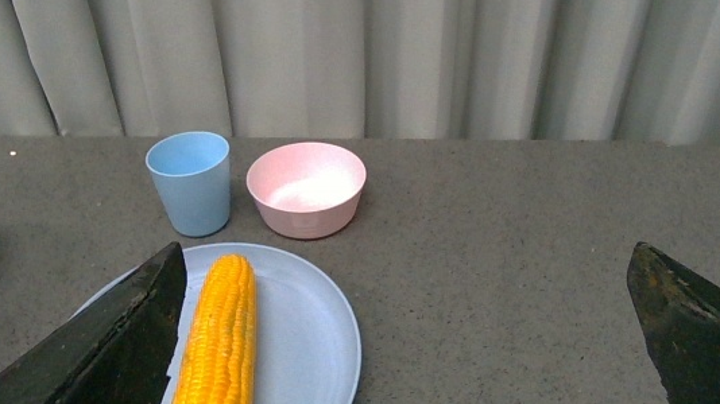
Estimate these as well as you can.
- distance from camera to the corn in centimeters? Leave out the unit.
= 35.0
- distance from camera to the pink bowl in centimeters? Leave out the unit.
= 58.6
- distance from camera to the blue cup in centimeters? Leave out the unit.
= 48.1
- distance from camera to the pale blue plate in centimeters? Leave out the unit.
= 40.5
